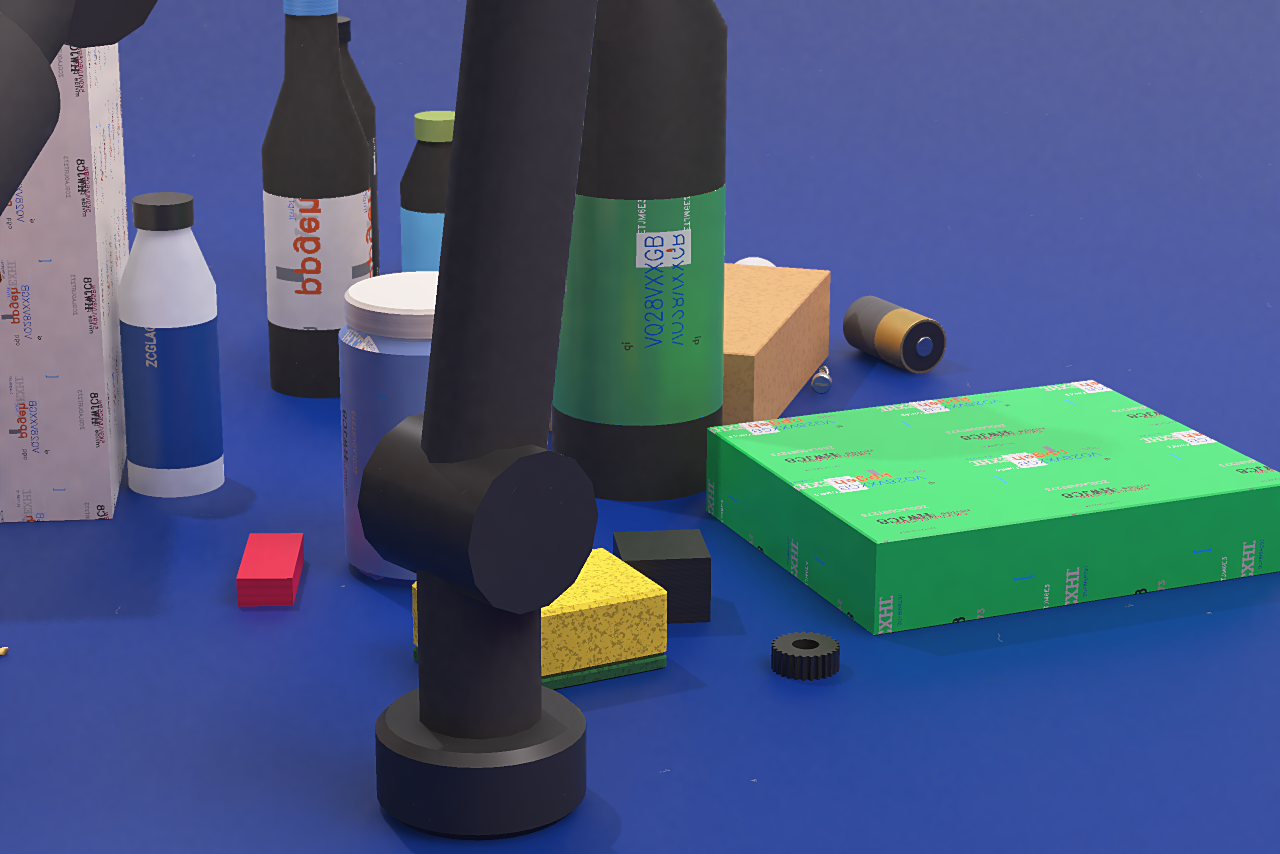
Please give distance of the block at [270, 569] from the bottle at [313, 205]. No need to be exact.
1 foot.
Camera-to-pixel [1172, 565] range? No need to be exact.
4 feet.
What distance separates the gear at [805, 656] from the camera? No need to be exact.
4 feet.
